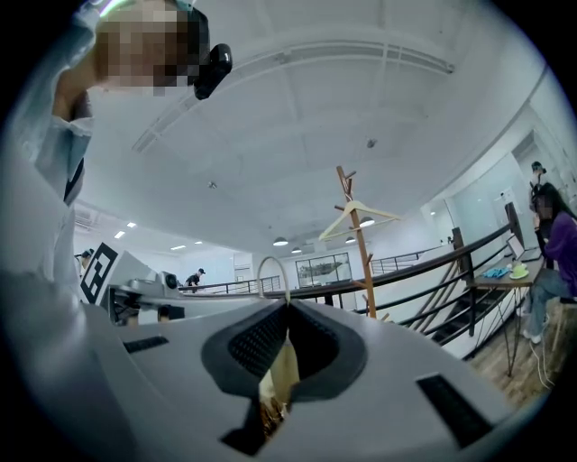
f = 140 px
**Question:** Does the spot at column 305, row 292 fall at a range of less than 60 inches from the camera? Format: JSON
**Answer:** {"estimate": true}

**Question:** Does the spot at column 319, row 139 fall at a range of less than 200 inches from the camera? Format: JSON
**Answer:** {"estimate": true}

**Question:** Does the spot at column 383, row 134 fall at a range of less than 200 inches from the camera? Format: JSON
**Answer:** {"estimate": true}

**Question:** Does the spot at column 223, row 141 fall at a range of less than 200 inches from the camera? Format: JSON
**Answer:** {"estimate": true}

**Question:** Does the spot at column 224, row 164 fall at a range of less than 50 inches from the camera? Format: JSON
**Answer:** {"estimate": false}

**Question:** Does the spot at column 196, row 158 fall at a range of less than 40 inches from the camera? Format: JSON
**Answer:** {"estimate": false}

